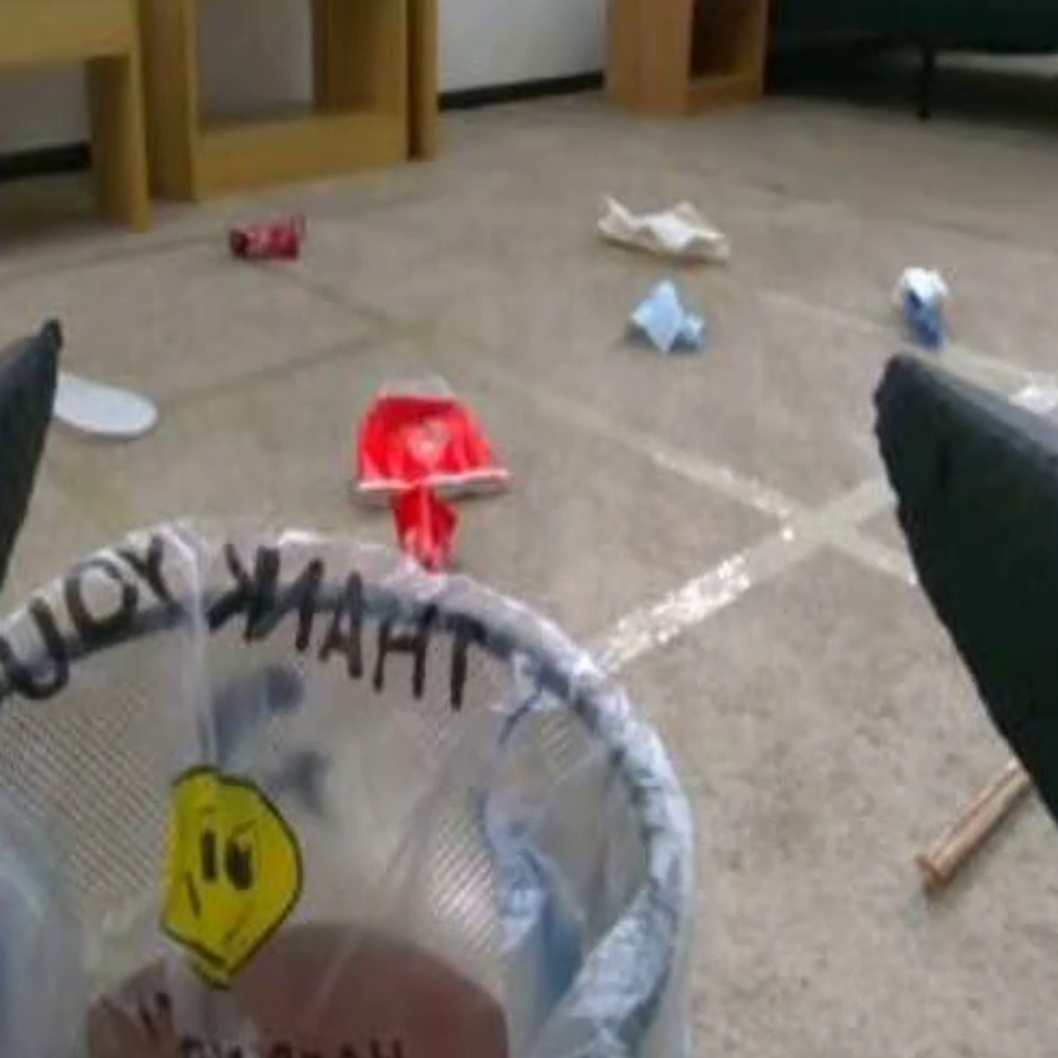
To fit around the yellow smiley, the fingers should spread 51 mm.
